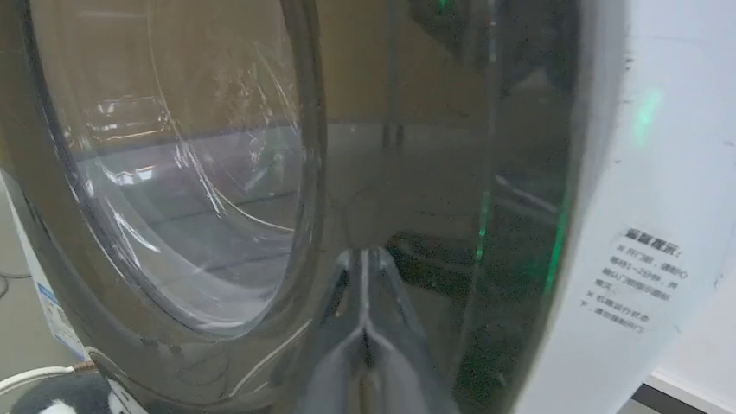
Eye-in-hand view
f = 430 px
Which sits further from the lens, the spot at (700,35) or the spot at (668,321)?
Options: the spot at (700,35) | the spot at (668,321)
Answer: the spot at (668,321)
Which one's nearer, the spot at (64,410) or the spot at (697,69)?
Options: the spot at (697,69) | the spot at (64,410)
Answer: the spot at (697,69)
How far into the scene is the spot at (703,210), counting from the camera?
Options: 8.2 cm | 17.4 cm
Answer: 17.4 cm
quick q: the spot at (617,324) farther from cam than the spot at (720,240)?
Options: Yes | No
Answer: Yes
